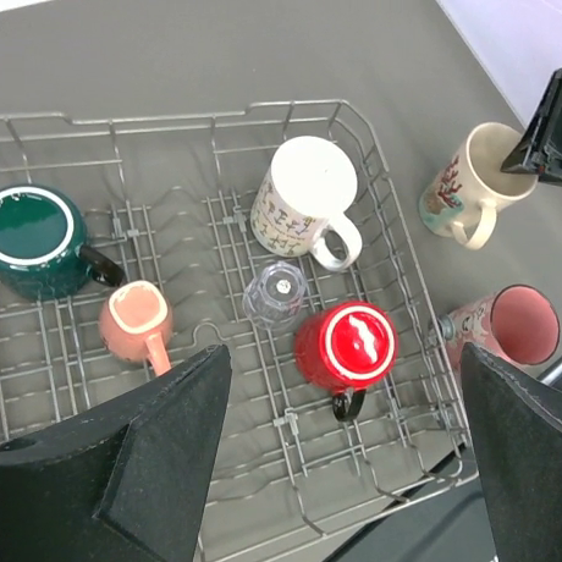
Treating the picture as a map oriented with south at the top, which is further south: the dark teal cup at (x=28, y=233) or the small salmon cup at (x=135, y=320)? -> the dark teal cup
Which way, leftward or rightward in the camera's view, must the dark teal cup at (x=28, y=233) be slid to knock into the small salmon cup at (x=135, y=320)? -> rightward
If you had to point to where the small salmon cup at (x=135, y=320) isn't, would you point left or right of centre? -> right
